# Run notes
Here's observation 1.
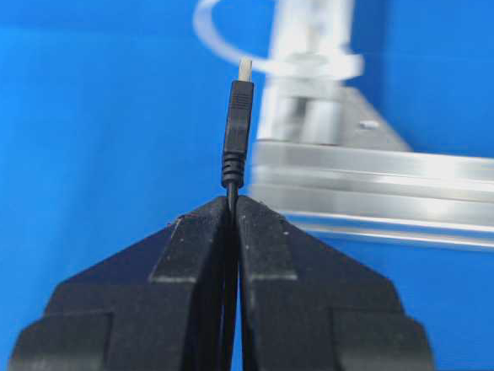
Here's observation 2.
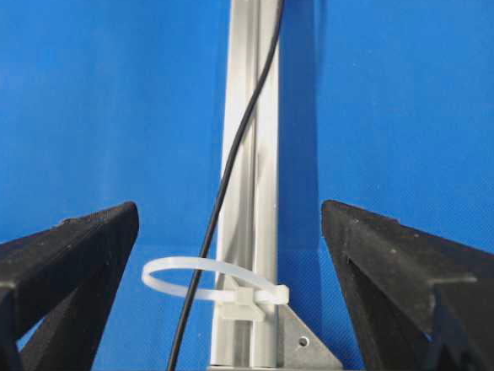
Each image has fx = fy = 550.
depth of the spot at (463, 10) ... 36.1 centimeters
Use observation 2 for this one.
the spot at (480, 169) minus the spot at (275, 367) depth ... 6.9 centimeters
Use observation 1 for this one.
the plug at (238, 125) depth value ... 16.4 centimeters
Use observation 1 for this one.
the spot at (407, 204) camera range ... 20.9 centimeters
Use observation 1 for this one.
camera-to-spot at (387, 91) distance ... 25.9 centimeters
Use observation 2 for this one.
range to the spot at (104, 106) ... 34.3 centimeters
